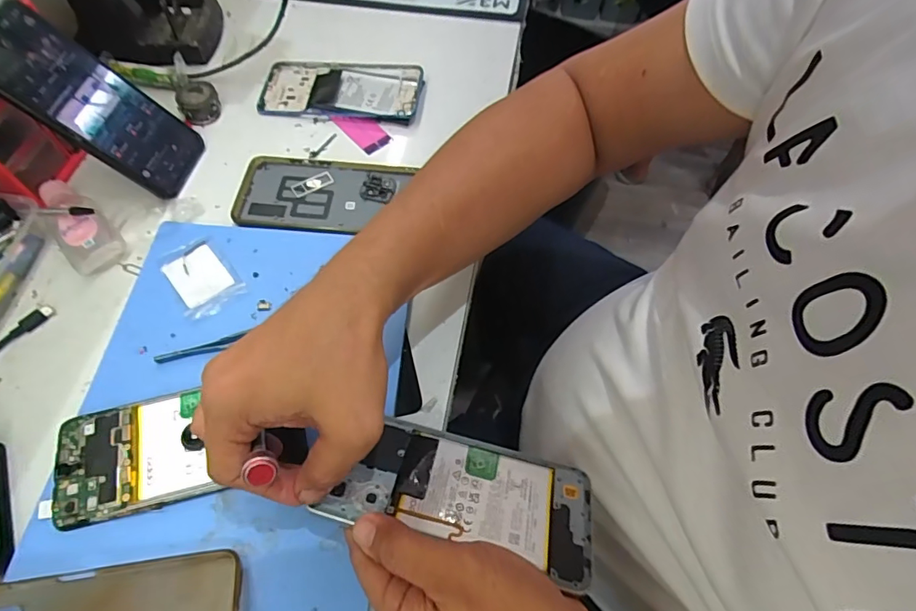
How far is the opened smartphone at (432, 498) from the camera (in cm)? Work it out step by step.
Opposite edges: (311, 506), (586, 590)
Physical span across the view ≈ 17.2 cm
Span in pixels = sqrt((586 - 311)^2 + (590 - 506)^2) = 288 px
Focal length ≈ 480 px
Depth = focal length * physical span / span in pixels = 480 * 17.2 / 288 = 28.7 cm
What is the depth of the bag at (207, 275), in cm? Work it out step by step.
Opposite edges: (183, 251), (220, 309)
Physical span across the view ≈ 5.6 cm
Span in pixels = sqrt((220 - 183)^2 + (309 - 251)^2) = 69 px
Depth = focal length * physical span / span in pixels = 480 * 5.6 / 69 = 39.0 cm
